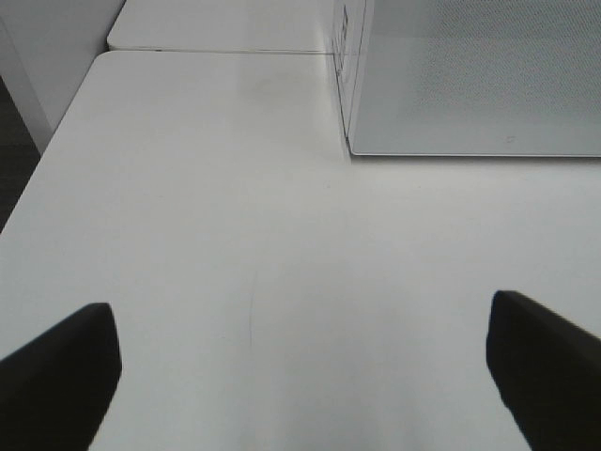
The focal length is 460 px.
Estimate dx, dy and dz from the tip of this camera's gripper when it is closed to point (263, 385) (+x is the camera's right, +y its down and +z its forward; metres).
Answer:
(-0.028, 0.109, 0.243)

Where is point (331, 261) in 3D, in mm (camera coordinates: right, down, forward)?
(31, 55, 447)

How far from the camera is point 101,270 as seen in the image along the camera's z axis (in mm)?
434

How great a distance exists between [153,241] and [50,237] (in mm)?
101

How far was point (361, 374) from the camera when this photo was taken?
37.2 centimetres

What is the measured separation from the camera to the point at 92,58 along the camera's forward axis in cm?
67.6

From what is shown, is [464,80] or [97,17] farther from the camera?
[97,17]

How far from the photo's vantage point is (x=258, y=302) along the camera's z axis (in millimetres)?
415

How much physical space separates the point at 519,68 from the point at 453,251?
19.0 cm

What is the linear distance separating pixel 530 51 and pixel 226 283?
1.177 ft

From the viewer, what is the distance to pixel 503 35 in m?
0.429

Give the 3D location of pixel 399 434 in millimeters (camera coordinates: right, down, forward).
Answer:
(74, 168, 342)

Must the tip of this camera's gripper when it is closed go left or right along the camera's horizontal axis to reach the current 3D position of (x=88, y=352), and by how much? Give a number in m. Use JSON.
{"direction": "left", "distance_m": 0.047}

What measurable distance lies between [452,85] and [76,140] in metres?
0.431

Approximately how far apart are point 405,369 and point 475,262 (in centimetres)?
13.7

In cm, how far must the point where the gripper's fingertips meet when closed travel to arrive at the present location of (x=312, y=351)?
27.8

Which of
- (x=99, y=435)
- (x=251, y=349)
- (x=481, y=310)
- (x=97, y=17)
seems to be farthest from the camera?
(x=97, y=17)

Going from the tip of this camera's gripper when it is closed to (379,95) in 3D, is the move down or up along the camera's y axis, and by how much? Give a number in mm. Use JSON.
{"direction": "up", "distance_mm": 143}

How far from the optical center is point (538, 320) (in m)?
0.100

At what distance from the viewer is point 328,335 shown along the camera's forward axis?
394 millimetres

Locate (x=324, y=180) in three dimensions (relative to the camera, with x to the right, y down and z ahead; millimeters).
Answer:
(29, -27, 523)

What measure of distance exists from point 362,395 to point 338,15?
1.567ft

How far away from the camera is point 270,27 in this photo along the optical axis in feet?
2.491

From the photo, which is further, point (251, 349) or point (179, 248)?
point (179, 248)

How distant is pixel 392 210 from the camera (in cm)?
49.4

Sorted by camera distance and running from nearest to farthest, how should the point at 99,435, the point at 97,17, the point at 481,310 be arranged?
the point at 99,435
the point at 481,310
the point at 97,17
